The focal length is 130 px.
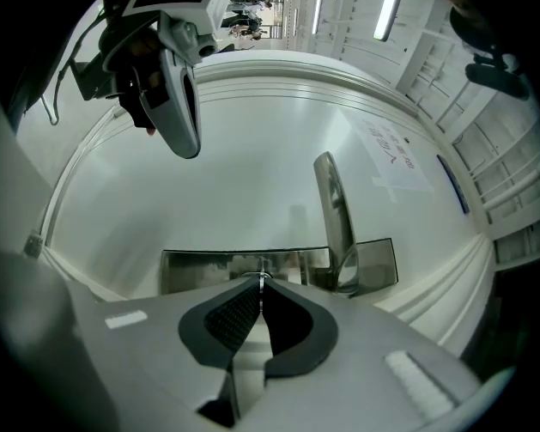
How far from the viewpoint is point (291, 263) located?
5.62 inches

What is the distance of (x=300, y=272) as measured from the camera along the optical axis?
139 mm

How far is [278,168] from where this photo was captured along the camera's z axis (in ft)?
0.657

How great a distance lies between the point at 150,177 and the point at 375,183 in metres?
0.429

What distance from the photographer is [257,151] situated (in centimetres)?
21.4

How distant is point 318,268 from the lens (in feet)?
0.463

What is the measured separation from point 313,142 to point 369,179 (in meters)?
0.129

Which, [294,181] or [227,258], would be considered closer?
[227,258]

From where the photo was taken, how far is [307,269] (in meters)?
0.140

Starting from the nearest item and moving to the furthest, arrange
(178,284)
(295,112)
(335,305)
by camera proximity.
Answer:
(335,305)
(178,284)
(295,112)

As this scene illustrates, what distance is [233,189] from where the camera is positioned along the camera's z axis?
0.184 meters

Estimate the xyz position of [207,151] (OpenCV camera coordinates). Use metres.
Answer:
(-0.117, -0.121, 0.214)

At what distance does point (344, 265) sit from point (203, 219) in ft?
0.558

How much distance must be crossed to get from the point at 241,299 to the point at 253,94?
491 mm

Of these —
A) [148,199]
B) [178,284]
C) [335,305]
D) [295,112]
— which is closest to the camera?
[335,305]

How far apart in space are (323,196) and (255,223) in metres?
0.089

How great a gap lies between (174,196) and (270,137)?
20.3 cm

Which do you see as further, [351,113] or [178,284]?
[351,113]

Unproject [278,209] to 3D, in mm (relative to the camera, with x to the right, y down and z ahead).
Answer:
(12, -9, 174)

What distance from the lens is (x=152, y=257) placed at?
0.140 metres

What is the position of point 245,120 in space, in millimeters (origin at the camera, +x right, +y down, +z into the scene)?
(-56, -217, 252)

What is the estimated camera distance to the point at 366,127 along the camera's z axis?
0.272 meters

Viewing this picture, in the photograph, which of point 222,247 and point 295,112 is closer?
point 222,247
